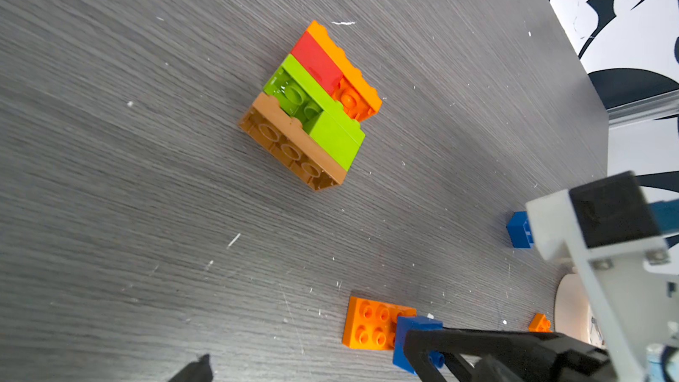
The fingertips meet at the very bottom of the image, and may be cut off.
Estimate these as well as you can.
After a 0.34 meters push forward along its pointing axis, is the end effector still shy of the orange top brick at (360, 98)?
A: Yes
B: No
B
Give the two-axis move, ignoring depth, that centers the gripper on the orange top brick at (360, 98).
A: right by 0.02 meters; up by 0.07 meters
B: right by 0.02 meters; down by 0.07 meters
A
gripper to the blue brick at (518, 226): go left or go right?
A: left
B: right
B
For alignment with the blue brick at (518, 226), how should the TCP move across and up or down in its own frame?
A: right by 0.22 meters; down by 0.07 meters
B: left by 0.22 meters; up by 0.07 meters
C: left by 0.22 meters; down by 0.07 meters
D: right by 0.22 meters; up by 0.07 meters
A
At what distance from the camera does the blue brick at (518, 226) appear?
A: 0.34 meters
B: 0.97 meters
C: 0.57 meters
A
